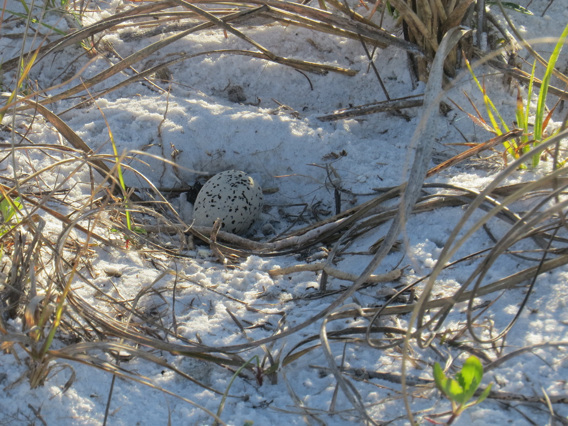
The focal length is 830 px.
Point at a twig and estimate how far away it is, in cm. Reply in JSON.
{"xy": [336, 272], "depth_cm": 43.9}
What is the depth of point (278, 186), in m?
0.609
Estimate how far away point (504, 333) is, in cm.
37.8
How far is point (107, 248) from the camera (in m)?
0.478
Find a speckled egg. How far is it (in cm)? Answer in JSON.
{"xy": [229, 201], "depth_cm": 56.1}
